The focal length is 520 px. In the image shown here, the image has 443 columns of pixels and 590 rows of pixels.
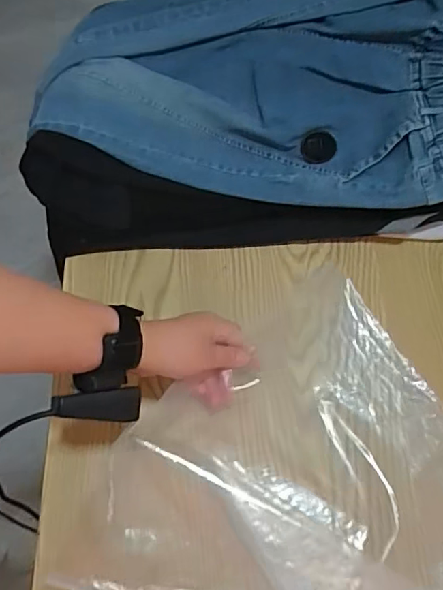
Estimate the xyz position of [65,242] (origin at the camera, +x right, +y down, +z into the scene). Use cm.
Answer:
(-18.5, -6.5, 61.9)

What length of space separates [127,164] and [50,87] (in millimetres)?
172

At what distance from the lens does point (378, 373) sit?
57.4 centimetres

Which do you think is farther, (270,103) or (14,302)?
(270,103)

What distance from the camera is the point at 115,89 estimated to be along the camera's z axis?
641 mm

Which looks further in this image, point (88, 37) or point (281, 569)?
point (88, 37)

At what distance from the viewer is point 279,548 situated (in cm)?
49.8

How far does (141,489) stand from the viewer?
52.0cm

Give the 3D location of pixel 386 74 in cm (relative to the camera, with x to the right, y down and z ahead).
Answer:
(21.8, -29.0, 64.6)

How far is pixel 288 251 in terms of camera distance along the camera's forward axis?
2.050 feet

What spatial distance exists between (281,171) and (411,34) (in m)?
0.26

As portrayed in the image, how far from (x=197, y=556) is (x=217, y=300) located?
0.25 meters

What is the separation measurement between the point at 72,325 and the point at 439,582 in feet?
1.29

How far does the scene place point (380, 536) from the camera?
0.51 meters

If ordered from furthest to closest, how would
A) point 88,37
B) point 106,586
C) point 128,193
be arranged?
point 88,37 > point 128,193 > point 106,586

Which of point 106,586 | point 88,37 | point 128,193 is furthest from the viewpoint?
point 88,37

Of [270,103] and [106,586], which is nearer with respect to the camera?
[106,586]

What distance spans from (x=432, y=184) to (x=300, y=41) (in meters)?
0.28

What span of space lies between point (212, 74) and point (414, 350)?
0.42 metres

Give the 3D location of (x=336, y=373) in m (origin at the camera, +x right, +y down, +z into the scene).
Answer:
(0.122, 0.081, 0.567)

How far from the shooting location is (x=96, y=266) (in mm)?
625

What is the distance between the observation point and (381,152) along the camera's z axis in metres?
0.61

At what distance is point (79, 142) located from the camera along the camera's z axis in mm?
621
